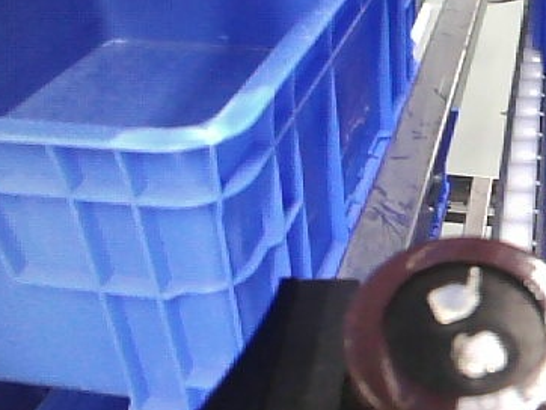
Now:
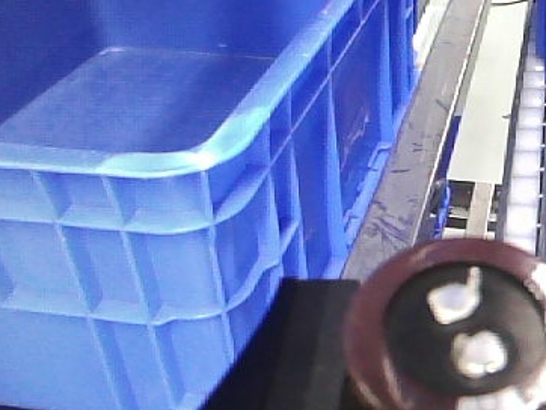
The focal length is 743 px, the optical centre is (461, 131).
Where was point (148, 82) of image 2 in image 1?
[151, 72]
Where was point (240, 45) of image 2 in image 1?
[241, 37]
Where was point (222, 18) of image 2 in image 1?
[223, 10]
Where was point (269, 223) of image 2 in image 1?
[274, 201]
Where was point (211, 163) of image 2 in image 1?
[219, 138]
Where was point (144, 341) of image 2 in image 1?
[153, 315]
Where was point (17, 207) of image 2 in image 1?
[31, 182]
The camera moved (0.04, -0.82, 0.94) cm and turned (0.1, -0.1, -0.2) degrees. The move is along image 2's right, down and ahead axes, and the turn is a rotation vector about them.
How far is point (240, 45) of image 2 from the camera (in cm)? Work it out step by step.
In image 1: (241, 37)
Lens distortion: small
Without the rotation = (241, 37) rotated by (-0.1, 0.1, 0.2) degrees = (243, 38)
Shift in y = 38 - 45 = -7 px, too small to triangulate
Depth by eye ≈ 67.3 cm
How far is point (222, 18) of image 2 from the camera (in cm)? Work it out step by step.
In image 1: (223, 10)
Lens distortion: small
Without the rotation = (223, 10) rotated by (-0.1, 0.1, 0.2) degrees = (225, 11)
Shift in y = 11 - 18 = -7 px, too small to triangulate
Depth by eye ≈ 66.3 cm
